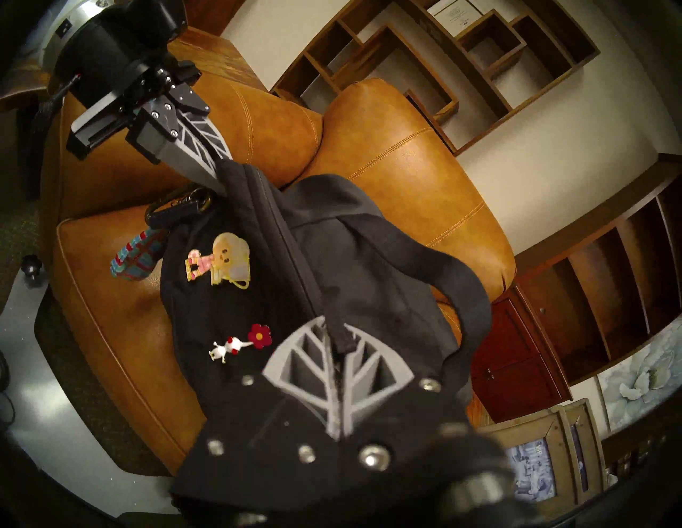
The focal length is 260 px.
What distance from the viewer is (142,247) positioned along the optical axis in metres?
0.228

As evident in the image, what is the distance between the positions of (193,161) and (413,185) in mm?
633

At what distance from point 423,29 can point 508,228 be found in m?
1.369

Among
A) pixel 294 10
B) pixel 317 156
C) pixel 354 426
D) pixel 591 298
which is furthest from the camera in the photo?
pixel 294 10

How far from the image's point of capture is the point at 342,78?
4.928 ft

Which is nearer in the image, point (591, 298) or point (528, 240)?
point (591, 298)

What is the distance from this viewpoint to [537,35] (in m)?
1.000

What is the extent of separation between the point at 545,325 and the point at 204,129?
7.190 feet

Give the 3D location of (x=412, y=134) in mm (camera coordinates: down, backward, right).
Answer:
(-361, -731, 219)

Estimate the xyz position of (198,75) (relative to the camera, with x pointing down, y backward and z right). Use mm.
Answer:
(-173, -217, -132)

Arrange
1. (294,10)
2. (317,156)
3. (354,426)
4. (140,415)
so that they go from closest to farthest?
(354,426)
(140,415)
(317,156)
(294,10)

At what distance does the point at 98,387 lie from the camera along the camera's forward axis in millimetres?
539

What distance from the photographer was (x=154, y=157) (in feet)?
0.600

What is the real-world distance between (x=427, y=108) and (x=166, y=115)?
5.784 ft

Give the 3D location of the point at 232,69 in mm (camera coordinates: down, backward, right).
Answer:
(-845, -1045, -469)

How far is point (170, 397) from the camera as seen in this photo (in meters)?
0.320

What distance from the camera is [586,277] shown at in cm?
135.7

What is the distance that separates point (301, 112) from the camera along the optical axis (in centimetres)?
74.4

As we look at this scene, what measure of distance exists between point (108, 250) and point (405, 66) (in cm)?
186.7

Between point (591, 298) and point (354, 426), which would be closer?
point (354, 426)

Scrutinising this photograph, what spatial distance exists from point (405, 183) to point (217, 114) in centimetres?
49.6

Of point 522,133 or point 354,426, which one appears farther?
point 522,133

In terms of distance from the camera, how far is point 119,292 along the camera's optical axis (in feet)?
1.086
